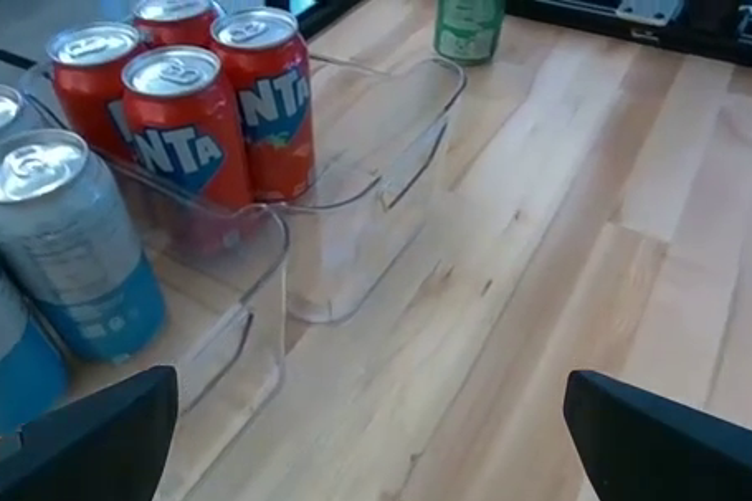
| vertical aim offset for the red can at (258, 42), gripper frame | Up 4 inches. |
| camera range to the silver-blue can at (52, 217) | 10 inches. |
| forward distance from the gripper tips along the approach axis to the red can at (258, 42) | 10 inches. |
| the red can at (258, 42) lateral offset from jaws | Left 2 inches. |
| the silver-blue can at (52, 217) alignment move from the gripper axis | Left 5 inches, up 0 inches. |
